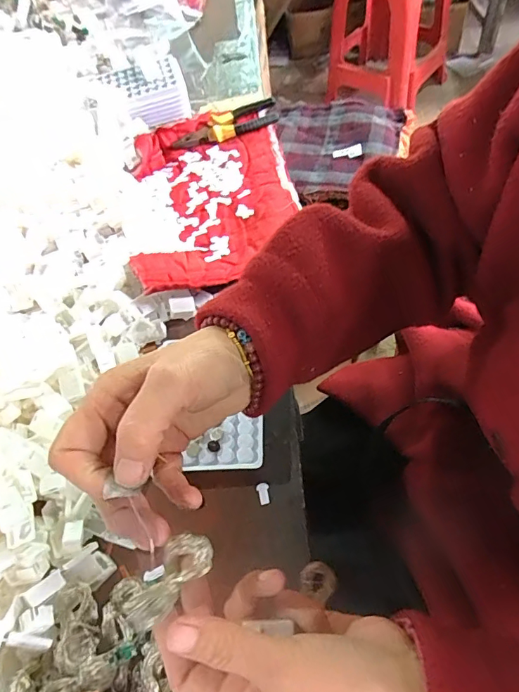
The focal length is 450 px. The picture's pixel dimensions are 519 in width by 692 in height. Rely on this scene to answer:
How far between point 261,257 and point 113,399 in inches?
4.74

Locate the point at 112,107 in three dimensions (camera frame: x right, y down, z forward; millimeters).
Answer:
(-180, -290, 607)

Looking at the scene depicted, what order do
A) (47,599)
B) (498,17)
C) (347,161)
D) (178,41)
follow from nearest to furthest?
(47,599)
(178,41)
(347,161)
(498,17)

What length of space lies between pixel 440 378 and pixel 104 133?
49.1 centimetres

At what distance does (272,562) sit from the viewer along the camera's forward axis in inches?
12.63

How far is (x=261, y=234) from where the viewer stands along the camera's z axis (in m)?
0.521

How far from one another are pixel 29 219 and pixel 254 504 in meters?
0.405

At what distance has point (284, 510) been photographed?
0.343 meters

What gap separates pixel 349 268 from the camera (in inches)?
10.95

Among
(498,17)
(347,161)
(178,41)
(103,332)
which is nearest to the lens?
(103,332)

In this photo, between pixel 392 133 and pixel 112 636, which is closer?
pixel 112 636

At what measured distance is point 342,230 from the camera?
28.6 cm

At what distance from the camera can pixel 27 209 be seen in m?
0.529

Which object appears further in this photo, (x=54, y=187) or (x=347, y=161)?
(x=347, y=161)

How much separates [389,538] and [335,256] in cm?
27.7

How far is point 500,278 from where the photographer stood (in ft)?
0.982

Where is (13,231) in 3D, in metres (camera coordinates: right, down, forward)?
(-0.266, -0.120, 0.519)

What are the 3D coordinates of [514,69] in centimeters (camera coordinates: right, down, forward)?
(14.5, -15.4, 26.8)

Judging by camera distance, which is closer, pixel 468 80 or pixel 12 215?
pixel 12 215

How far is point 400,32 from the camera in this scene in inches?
67.17

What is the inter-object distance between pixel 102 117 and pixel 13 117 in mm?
100

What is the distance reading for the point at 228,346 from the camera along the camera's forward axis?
0.247 metres

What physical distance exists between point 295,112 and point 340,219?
89.7cm
